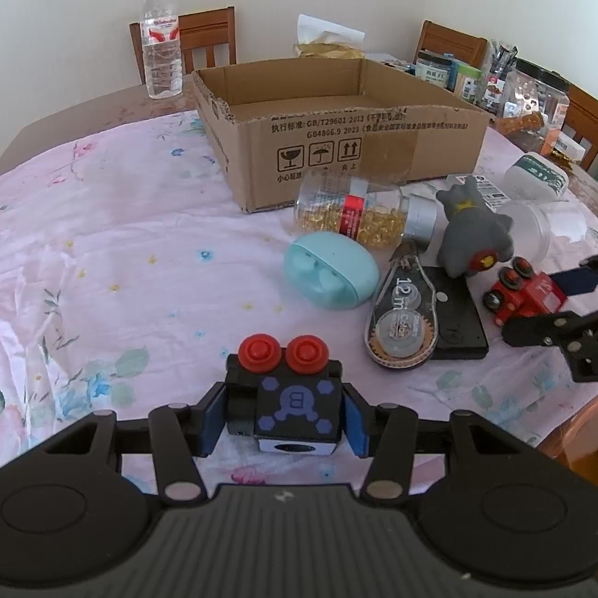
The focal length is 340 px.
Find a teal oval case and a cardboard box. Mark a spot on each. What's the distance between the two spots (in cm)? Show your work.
Teal oval case: pixel (329, 267), depth ≈ 19.0 cm
Cardboard box: pixel (276, 119), depth ≈ 19.7 cm
Difference across the image ≈ 10.3 cm
Depth difference = 19.7 − 19.0 = 0.7 cm
Distance = √(difference across the image² + depth difference²) = √(10.3² + 0.7²) = 10.3 cm
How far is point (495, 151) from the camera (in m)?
0.365
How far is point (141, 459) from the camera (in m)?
0.141
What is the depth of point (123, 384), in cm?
16.4
